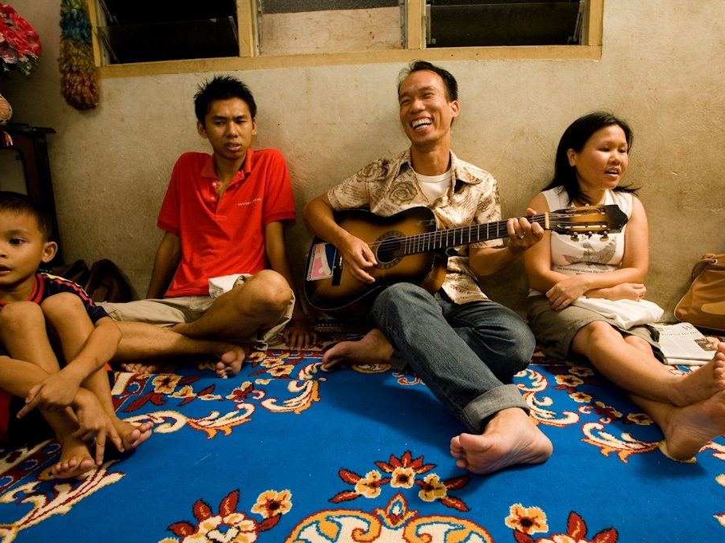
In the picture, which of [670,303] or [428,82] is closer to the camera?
[428,82]

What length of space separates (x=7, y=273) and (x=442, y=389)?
1.25m

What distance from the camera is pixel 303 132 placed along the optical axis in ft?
7.39

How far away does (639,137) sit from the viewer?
2080 mm

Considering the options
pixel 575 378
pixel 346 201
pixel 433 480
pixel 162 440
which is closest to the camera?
pixel 433 480

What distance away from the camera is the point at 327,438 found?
4.10 feet

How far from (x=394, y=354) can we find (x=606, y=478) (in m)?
0.76

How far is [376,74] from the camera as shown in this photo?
2.15 metres

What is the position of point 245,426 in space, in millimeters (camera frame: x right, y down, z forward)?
(-344, 456, 1325)

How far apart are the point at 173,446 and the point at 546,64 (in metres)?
2.15

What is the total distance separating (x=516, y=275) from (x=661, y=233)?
2.35 feet

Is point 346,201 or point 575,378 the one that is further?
point 346,201

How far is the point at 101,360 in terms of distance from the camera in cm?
124

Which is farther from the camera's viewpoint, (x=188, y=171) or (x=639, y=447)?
(x=188, y=171)

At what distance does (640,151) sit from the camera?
2089 millimetres

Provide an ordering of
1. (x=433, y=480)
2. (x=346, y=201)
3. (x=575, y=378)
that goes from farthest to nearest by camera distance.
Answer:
(x=346, y=201) > (x=575, y=378) > (x=433, y=480)

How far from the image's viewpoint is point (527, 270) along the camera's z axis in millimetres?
1841

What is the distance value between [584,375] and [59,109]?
9.18 feet

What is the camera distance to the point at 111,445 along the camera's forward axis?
1.21m

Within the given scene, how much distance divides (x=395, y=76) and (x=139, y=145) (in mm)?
1364

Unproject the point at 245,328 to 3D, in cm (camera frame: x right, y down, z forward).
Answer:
(-46, 22, 176)

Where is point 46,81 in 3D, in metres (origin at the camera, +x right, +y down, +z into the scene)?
(-1.64, -0.99, 2.36)

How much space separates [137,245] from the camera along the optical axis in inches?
97.0
